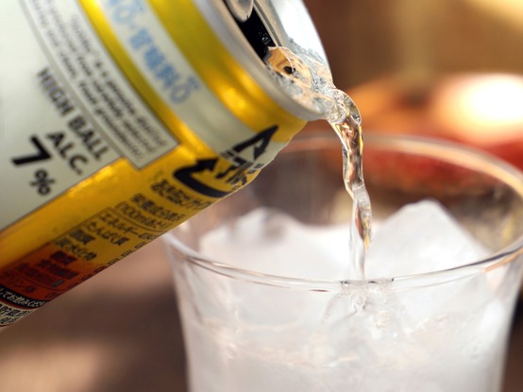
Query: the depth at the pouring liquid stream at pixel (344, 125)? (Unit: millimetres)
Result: 296 mm.
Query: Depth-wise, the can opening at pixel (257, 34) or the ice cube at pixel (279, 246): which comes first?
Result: The can opening.
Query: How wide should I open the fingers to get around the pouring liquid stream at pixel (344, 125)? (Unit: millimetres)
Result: 5 mm.
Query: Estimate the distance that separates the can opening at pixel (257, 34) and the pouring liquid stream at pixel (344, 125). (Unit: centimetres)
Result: 2.9 cm.
